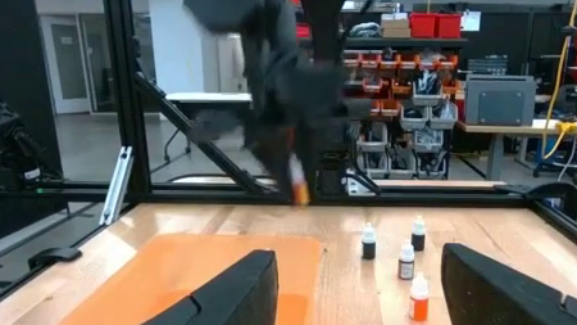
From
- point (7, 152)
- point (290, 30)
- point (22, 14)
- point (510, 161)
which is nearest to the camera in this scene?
point (290, 30)

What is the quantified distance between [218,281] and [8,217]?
126.97 inches

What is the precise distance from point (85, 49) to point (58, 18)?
351 millimetres

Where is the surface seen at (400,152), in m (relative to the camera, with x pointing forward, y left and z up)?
(2.337, -0.641, 0.057)

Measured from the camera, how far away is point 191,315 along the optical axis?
0.066 meters

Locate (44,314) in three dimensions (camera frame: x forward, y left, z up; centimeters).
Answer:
(44.2, 25.4, -15.8)

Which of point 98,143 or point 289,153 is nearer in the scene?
point 289,153

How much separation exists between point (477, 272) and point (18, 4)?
3.547 m

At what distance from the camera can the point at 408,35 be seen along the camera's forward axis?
7.268 ft

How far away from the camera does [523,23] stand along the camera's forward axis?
13.892ft

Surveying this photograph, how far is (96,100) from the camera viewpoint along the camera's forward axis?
14.651 feet

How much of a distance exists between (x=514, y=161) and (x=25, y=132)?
3834 mm

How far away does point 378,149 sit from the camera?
236.1 centimetres

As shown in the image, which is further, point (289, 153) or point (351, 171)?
point (351, 171)

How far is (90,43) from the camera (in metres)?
4.310

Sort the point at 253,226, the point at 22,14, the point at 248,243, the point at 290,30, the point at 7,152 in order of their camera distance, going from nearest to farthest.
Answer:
the point at 290,30
the point at 248,243
the point at 253,226
the point at 7,152
the point at 22,14

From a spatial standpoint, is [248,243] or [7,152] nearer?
[248,243]

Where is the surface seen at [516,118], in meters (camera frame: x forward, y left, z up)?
(2.138, -1.213, 0.233)

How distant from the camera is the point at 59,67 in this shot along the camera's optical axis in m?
4.299

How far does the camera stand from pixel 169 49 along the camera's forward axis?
15.465 feet

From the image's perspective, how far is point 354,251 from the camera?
57.1 cm

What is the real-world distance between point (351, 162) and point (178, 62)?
169.75 inches

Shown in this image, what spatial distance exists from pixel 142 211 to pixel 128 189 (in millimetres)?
52
